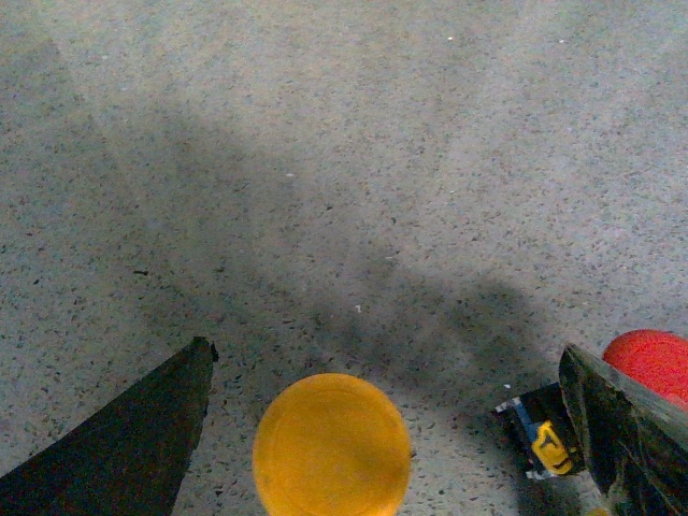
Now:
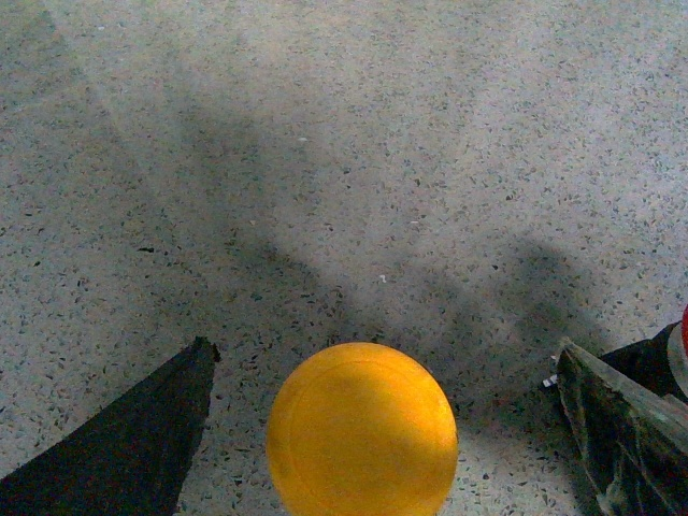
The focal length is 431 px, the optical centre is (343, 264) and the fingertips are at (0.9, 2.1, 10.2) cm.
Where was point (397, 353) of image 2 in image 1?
[365, 383]
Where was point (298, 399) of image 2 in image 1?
[280, 421]
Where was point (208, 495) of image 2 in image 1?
[190, 503]
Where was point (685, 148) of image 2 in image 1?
[630, 201]
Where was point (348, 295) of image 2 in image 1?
[326, 322]
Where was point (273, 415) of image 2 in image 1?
[259, 434]
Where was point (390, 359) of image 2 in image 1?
[360, 388]
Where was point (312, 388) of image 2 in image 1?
[293, 412]
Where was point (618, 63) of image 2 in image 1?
[577, 120]
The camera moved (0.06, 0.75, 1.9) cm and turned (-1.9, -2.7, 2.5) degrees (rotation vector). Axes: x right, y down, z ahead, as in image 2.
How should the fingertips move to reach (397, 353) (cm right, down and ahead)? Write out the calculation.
Same point in image 1: (365, 383)
Lens distortion: small
Without the rotation = (365, 383) rotated by (1.9, 2.7, -2.5) degrees = (390, 367)
Disparity in y = 367 − 353 = 14 px
Pixels from centre = 367 − 264 = 103 px
Depth = (focal length × move down − pixels from centre × move ahead) / disparity = (431 × 0.75 − 103 × 1.9) / 14 = (323.25 − 195.7) / 14 = 127.55 / 14 = 9.1 cm
Right of the camera = (x − centre x) × depth / focal length = (397 − 343) × 9.1 / 431 = 1.1 cm
Down from the camera = (y − centre y) × depth / focal length = (353 − 264) × 9.1 / 431 = 1.9 cm
Offset = (right, down, depth) − fingertips = (1.1, 1.9, 9.1) − (0.9, 2.1, 10.2) = (0.2, -0.2, -1.1) cm
If I closed now, would that point be between the fingertips? yes
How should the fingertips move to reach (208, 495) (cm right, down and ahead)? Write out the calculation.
Same point in image 1: (190, 503)
Lens distortion: small
Without the rotation = (190, 503) rotated by (1.9, 2.7, -2.5) degrees = (225, 487)
Disparity in x = 225 − 208 = 17 px
Pixels from centre = 225 − 343 = -118 px
Depth = (focal length × move right − pixels from centre × move ahead) / disparity = (431 × 0.06 − (-118) × 1.9) / 17 = (25.86 − (-224.2)) / 17 = 250.06 / 17 = 14.7 cm
Right of the camera ≈ -4.7 cm
Down from the camera ≈ 8.0 cm
Offset = (right, down, depth) − fingertips = (-4.7, 8.0, 14.7) − (0.9, 2.1, 10.2) = (-5.6, 5.9, 4.5) cm
If I closed now, would that point be between the fingertips? no
